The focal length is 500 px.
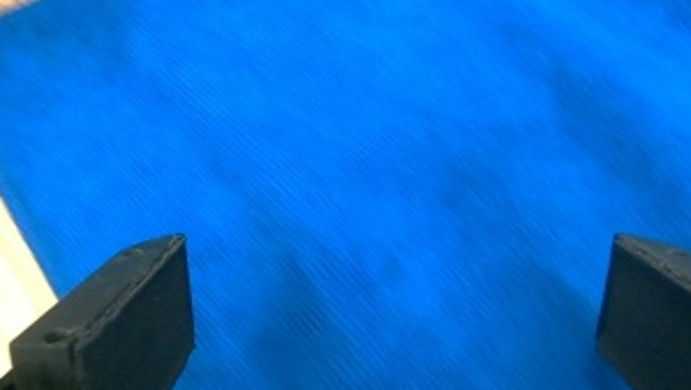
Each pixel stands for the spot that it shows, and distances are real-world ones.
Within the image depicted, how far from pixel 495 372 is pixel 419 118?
0.07 metres

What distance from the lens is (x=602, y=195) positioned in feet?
0.41

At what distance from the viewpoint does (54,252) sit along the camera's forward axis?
132 millimetres

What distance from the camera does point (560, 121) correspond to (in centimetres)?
13.6

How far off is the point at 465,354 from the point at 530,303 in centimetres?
1.9

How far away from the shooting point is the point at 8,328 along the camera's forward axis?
0.12m

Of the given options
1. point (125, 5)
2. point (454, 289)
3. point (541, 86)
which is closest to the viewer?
point (454, 289)

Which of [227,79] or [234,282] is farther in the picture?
[227,79]

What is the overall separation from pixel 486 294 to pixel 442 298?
0.034ft

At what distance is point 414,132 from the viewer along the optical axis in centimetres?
13.7

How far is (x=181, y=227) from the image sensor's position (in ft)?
0.43

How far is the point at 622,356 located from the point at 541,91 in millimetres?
82

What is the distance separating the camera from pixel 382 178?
5.18 inches

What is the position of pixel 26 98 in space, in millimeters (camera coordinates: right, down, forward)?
(-97, -29, 156)

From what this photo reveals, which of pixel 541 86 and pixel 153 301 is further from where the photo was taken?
pixel 541 86

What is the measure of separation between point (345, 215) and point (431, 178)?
2.4 centimetres

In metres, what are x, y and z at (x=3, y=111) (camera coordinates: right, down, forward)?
(-0.103, -0.025, 0.154)

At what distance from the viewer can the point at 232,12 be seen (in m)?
0.17

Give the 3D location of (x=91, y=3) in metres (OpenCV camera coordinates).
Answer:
(-0.085, -0.064, 0.173)

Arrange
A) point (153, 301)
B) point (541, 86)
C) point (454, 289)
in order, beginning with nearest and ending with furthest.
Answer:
point (153, 301) → point (454, 289) → point (541, 86)

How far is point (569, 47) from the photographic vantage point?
14.8 cm

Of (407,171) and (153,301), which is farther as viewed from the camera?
(407,171)

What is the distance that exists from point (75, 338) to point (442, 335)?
3.03 inches
